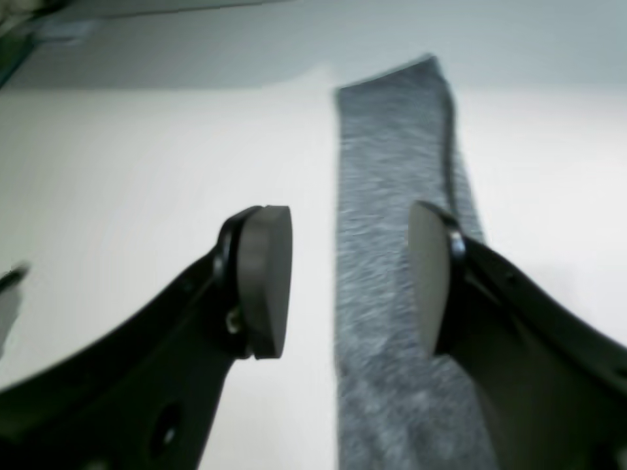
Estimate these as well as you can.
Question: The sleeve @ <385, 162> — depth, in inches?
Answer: ~12.1 inches

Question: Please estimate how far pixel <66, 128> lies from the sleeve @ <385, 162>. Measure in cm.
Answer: ~43.8 centimetres

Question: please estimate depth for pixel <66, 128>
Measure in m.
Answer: ~0.499 metres

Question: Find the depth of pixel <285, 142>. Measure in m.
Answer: ~0.355 metres

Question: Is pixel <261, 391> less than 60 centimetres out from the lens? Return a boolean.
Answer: true

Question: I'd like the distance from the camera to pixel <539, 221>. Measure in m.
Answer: ~0.240 metres

